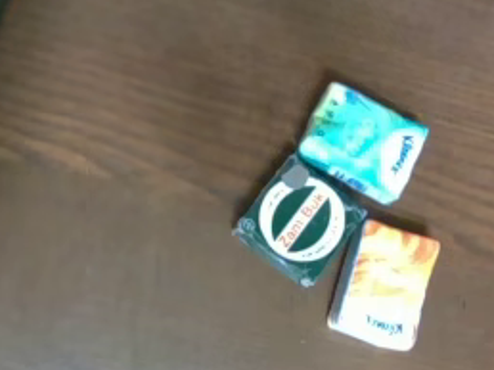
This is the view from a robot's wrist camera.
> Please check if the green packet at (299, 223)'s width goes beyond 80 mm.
no
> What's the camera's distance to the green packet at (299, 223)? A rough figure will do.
40 cm
